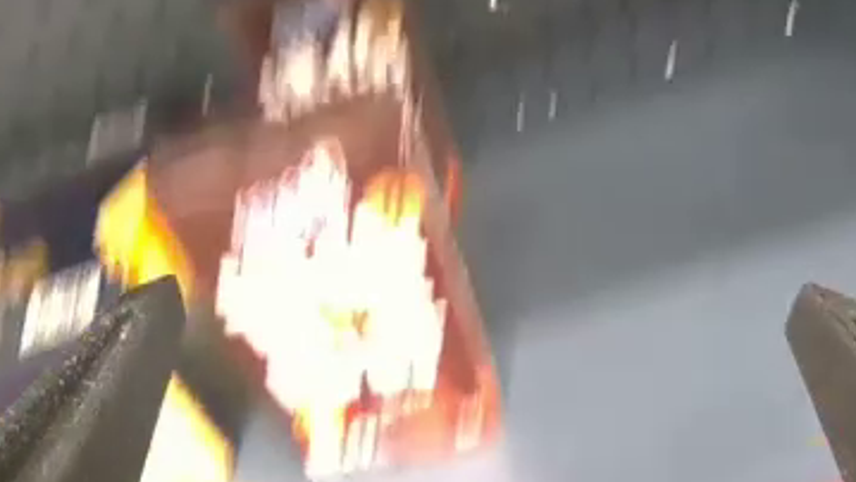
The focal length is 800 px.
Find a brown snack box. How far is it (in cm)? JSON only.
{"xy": [306, 211], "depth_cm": 24.5}
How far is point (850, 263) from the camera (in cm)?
34.6
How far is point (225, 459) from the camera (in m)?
0.356
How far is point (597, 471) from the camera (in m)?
0.307
